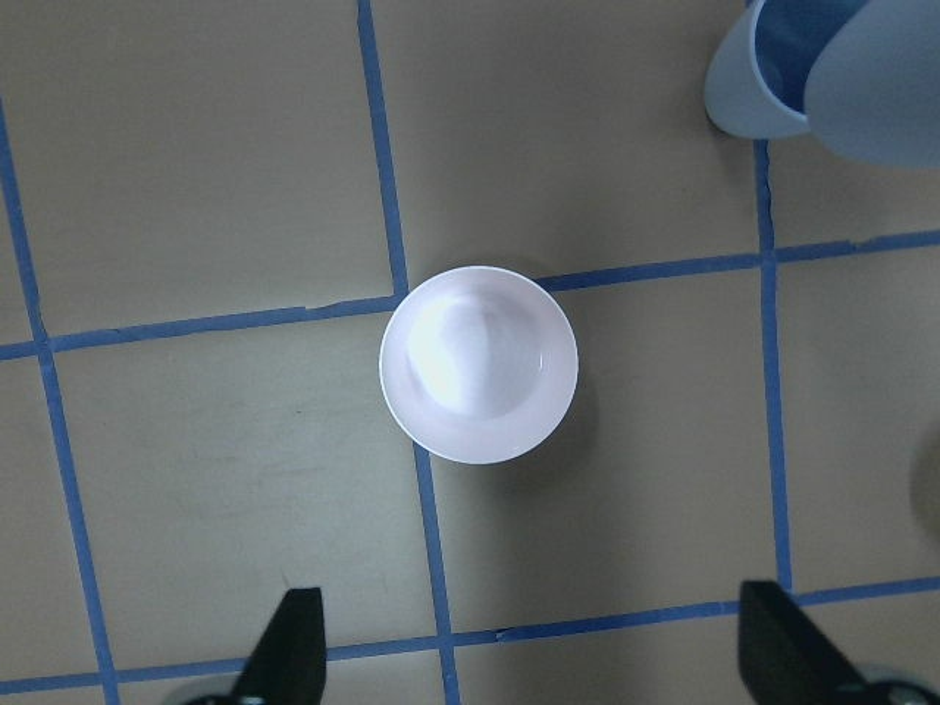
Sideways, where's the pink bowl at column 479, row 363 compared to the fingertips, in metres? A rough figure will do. Left by 0.01 m.
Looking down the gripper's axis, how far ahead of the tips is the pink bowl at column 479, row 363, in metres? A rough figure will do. Approx. 0.29 m.
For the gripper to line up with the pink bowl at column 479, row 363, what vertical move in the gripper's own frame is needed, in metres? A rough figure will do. Up by 0.02 m.
